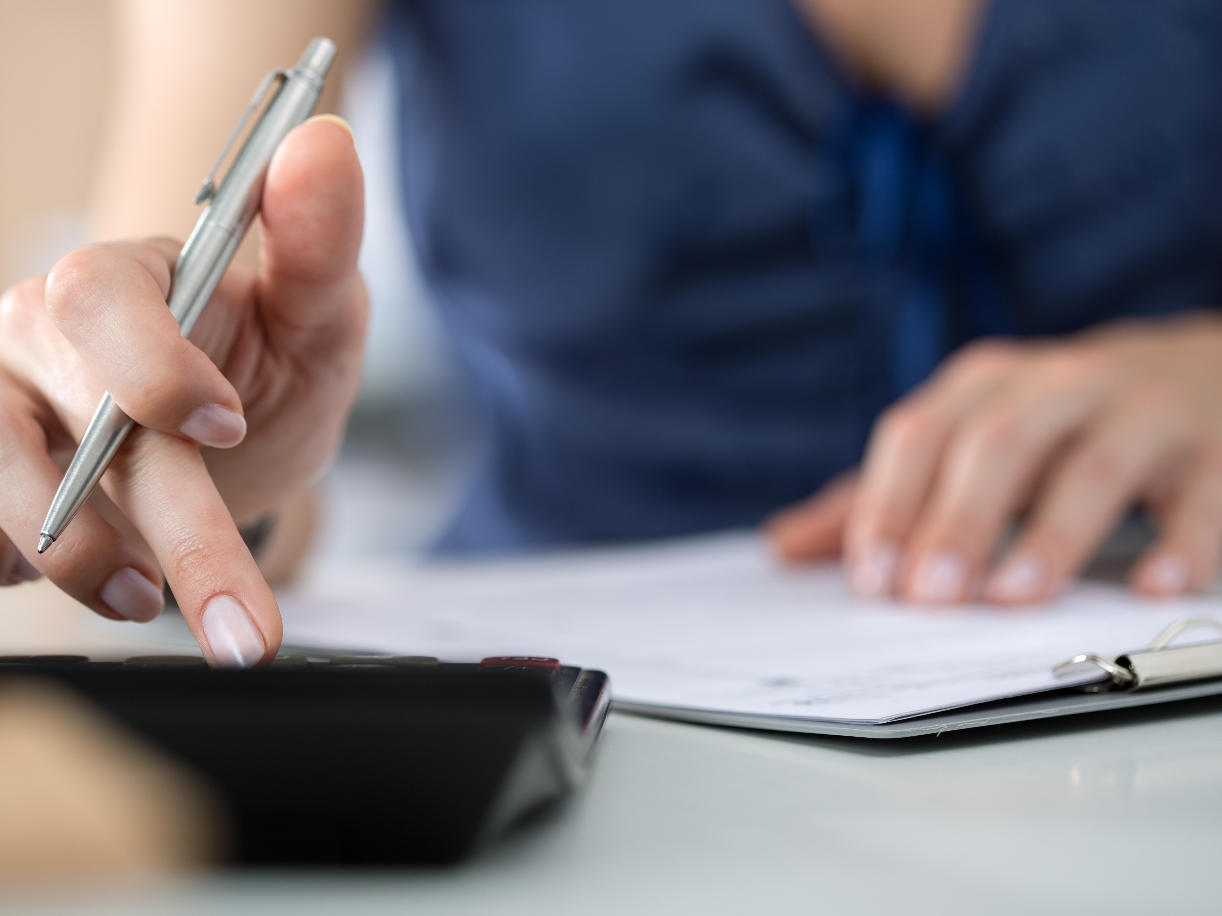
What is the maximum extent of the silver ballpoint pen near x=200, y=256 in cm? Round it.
Approx. 12 centimetres
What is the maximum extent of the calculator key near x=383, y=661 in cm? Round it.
Approx. 2 centimetres
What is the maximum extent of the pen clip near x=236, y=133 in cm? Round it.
Approx. 3 centimetres
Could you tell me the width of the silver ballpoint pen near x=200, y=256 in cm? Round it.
Approx. 1 centimetre
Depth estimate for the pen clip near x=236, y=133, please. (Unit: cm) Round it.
Approx. 36 centimetres
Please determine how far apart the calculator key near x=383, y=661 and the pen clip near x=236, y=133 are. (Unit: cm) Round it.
Approx. 13 centimetres
